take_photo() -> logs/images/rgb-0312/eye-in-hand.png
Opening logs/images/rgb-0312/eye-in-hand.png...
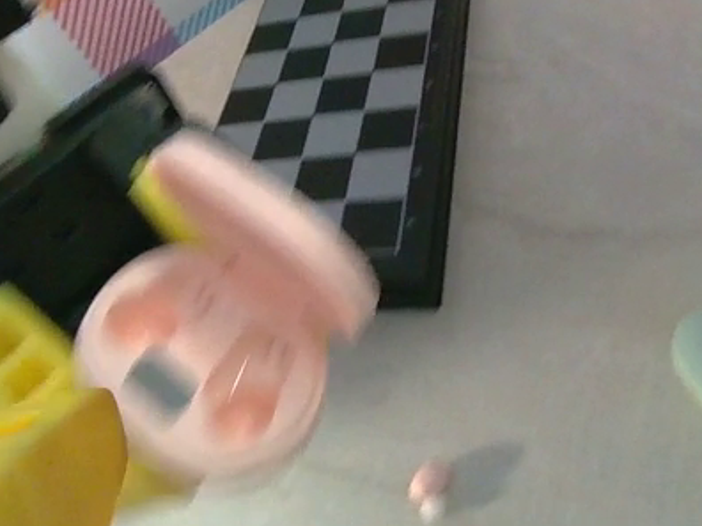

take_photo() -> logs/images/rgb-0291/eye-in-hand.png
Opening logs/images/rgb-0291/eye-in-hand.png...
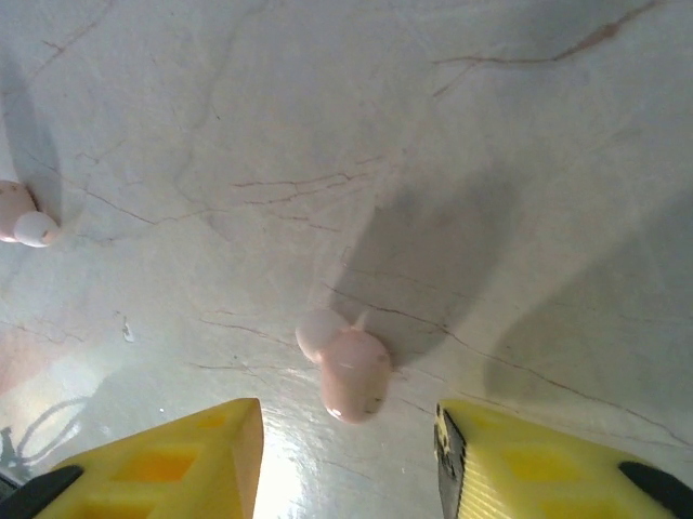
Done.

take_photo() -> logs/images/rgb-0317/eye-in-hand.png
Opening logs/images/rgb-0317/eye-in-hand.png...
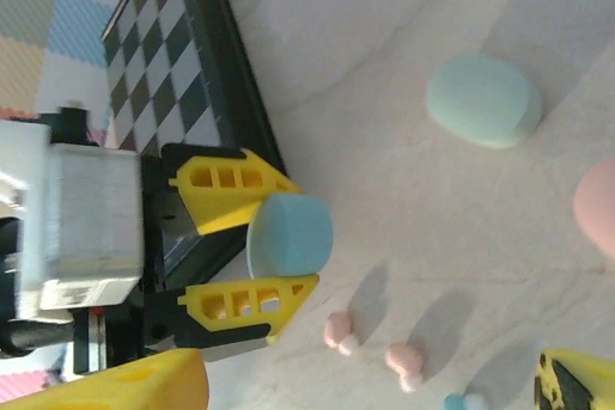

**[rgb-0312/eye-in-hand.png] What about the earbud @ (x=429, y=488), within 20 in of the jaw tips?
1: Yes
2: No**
1

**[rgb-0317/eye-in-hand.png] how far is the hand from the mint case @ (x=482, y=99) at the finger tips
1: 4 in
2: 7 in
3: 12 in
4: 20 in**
2

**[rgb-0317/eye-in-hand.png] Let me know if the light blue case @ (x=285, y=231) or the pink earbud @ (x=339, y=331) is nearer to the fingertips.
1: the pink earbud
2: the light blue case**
2

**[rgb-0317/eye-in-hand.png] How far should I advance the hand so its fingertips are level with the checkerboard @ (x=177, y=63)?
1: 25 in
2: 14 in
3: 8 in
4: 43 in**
2

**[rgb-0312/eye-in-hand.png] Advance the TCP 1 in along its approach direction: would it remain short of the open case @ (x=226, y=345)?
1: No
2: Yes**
2

